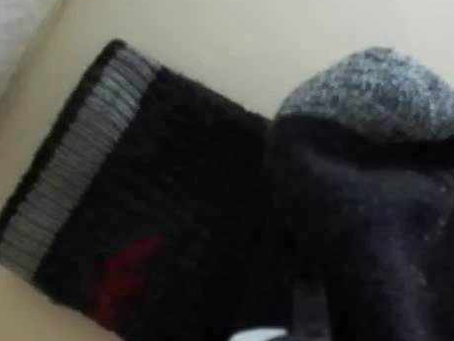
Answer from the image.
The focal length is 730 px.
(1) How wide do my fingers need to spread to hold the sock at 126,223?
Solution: From the image, the width of the sock at 126,223 is estimated at 2.7 inches.
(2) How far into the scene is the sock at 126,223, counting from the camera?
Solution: The estimated depth of the sock at 126,223 from the camera is 8.1 inches.
